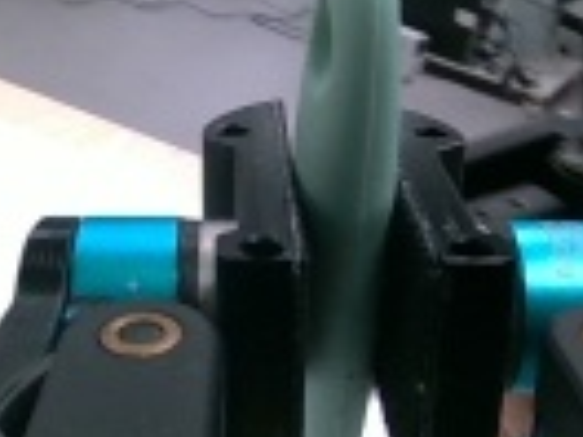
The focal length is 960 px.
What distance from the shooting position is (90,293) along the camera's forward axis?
0.08 metres

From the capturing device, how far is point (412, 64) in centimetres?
316.0

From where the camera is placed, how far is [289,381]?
8.5cm

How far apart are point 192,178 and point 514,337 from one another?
0.57m

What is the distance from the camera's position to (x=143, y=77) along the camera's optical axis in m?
2.66

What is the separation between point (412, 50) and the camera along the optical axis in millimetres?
3150

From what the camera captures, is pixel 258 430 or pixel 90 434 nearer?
pixel 90 434

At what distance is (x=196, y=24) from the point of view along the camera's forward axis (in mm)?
3233

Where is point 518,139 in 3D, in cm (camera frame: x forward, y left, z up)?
(21.8, -5.1, 1.8)

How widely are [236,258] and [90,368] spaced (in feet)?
0.06

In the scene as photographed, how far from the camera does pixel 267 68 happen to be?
2.98m

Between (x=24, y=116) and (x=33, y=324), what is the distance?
2.096 ft

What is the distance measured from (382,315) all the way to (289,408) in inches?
0.60

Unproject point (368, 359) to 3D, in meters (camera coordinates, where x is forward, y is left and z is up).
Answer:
(0.098, -0.008, -0.014)

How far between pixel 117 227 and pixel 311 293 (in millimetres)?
20

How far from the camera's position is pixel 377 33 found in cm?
9.0

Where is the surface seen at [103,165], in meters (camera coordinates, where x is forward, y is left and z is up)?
(0.636, 0.126, 0.036)

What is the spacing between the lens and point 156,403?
6.3 cm

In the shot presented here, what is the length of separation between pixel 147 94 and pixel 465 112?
1.04 meters
